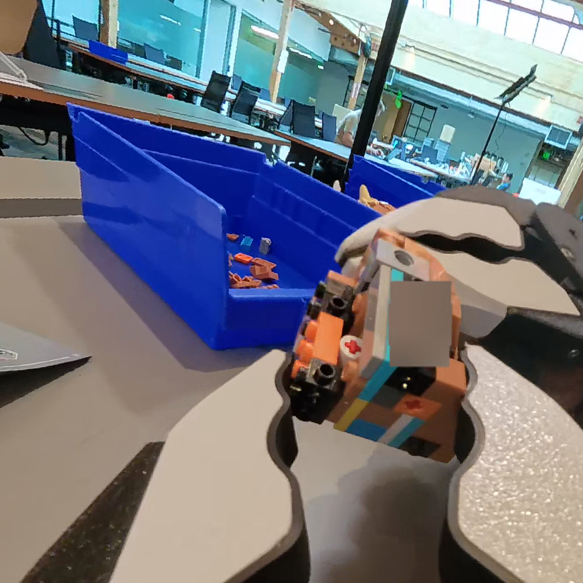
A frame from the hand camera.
- How far does the camera sit from the spot at pixel <256, 520>?
(A) 2.8 in
(B) 4.3 in
- A
- How far off is the spot at pixel <569, 479> from the spot at pixel <561, 277>?
(A) 5.2 in
(B) 15.3 in
(C) 26.2 in
(D) 8.9 in
- A
- How far back from the lens is the spot at pixel <561, 277>?
(A) 0.9 in
(B) 7.0 in
(C) 3.5 in
(D) 1.8 in
- B
- From the camera's viewpoint, is the spot at pixel <569, 479> closer in than the spot at pixel <44, 527>?
(A) No
(B) Yes
- B
- the spot at pixel <77, 452> or the spot at pixel <482, 525> nearer to camera
(A) the spot at pixel <482, 525>
(B) the spot at pixel <77, 452>
- A
- Can you tell how far the spot at pixel <8, 103> is from the camera?
(A) 43.0 in
(B) 23.3 in
(C) 79.1 in
(D) 12.7 in
- C
